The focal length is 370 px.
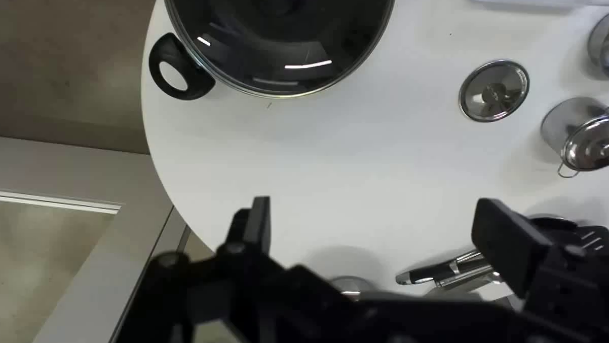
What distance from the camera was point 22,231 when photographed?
4.349 ft

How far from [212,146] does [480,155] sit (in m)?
0.453

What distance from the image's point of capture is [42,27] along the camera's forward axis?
1.259 m

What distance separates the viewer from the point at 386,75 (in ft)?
1.830

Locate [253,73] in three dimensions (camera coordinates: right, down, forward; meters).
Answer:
(-0.070, -0.132, 0.503)

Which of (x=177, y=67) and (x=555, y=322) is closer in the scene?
(x=555, y=322)

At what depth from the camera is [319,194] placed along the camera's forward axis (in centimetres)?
68.7

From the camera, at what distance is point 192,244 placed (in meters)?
1.226

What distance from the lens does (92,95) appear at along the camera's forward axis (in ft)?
4.580

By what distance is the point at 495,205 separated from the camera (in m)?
0.148

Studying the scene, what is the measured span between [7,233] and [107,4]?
88.4 cm

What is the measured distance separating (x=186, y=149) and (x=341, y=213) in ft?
1.006

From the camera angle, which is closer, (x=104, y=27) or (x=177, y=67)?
(x=177, y=67)

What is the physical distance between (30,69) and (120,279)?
884 mm

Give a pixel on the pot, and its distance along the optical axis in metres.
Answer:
(566, 125), 0.557 metres

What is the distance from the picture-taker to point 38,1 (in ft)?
3.965

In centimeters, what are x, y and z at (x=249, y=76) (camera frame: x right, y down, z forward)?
(-7.3, -12.4, 48.7)

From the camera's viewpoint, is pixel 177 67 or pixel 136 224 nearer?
pixel 177 67
